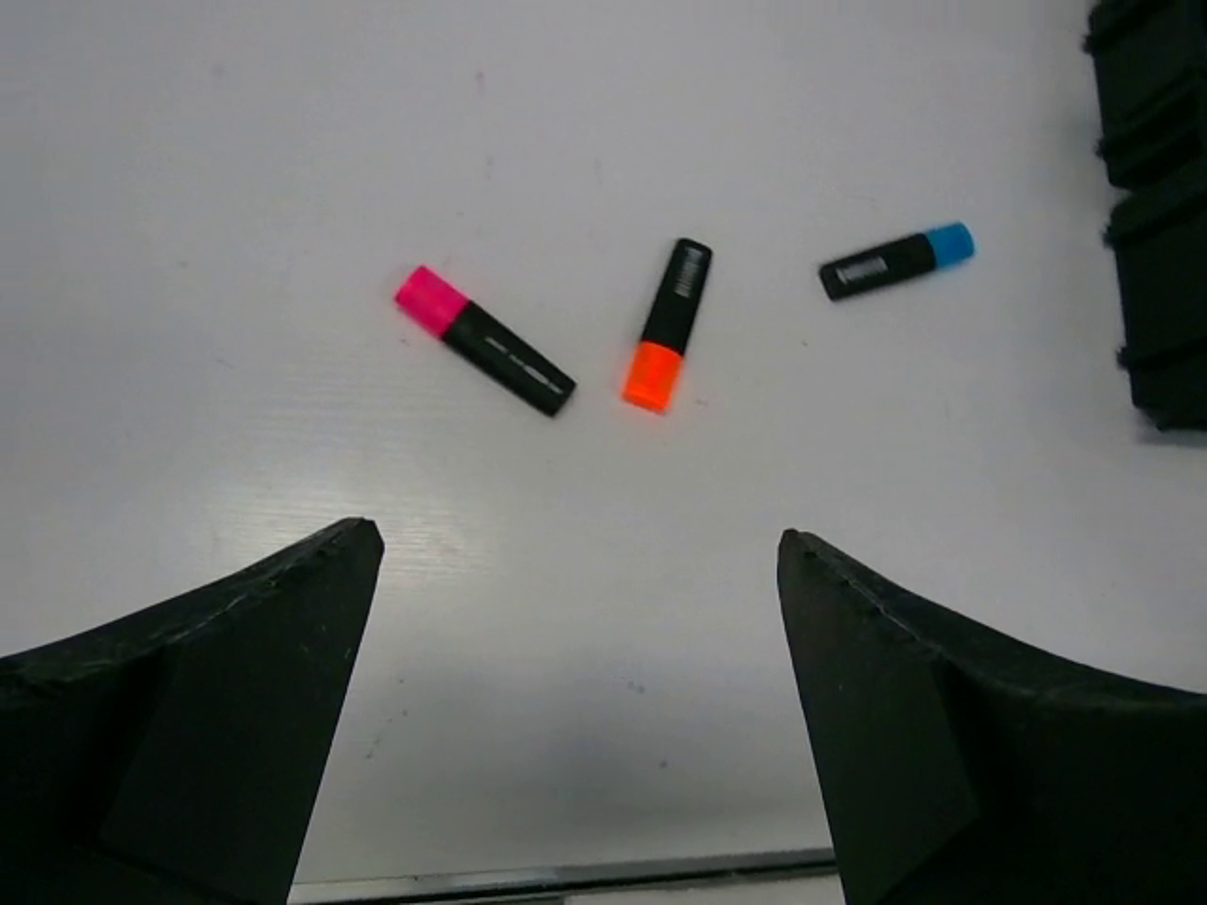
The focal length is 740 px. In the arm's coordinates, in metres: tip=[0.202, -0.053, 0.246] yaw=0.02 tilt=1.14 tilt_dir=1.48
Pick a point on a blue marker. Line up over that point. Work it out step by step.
Blue marker: pixel (908, 259)
Spot straight below the gripper: (487, 602)
Error right in the image ≈ 0.245 m
Error up in the image ≈ 0.210 m
Image right, in the arm's axes = (cos(yaw), sin(yaw)) = (cos(0.02), sin(0.02)) = (1.000, 0.020)
Image up, in the arm's axes = (-sin(yaw), cos(yaw)) = (-0.020, 1.000)
Move = error right × image right + error up × image up = 0.245 × (1.000, 0.020) + 0.210 × (-0.020, 1.000) = (0.241, 0.215) m
New position = tip + move = (0.202, -0.053) + (0.241, 0.215) = (0.443, 0.162) m
Distance to move = √(0.241² + 0.215²) = 0.323 m
Lined up before moving (within 0.02 m)? 0.323 ≥ 0.02, so no
